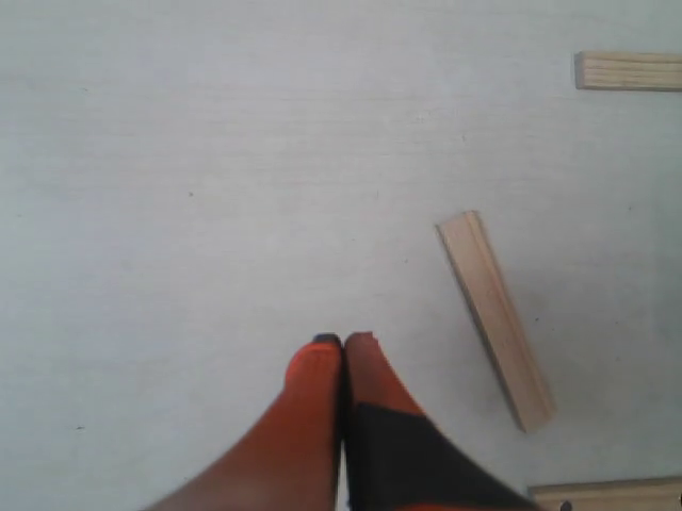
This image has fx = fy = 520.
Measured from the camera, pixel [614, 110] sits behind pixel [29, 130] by 2.8 in.
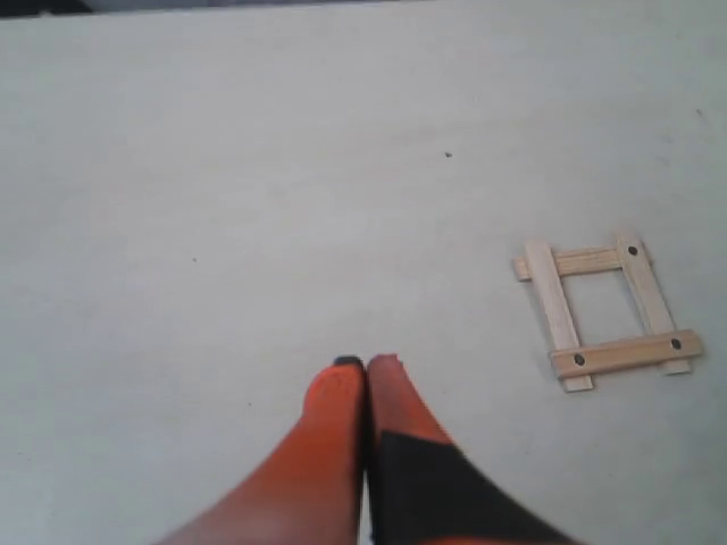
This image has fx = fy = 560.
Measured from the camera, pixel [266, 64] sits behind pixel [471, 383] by 4.9 in.
